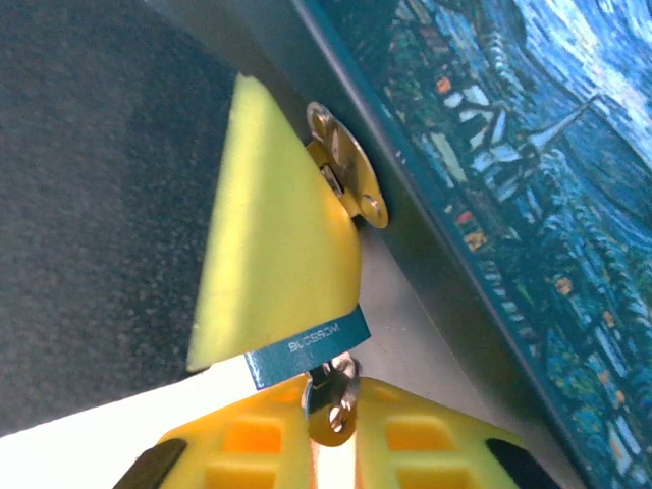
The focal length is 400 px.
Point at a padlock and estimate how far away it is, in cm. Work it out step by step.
Position in the image: (332, 410)
Opposite edges: (304, 396), (355, 401)
Size in the image = √((355 - 304)² + (401 - 396)²) = 51 px
Physical size ≈ 1.0 cm
Distance from the camera = focal length · physical size / size in the image = 400 · 1.0 / 51 = 7.8 cm
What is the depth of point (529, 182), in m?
0.074
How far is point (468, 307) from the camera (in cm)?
7.3
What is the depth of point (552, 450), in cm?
7.3
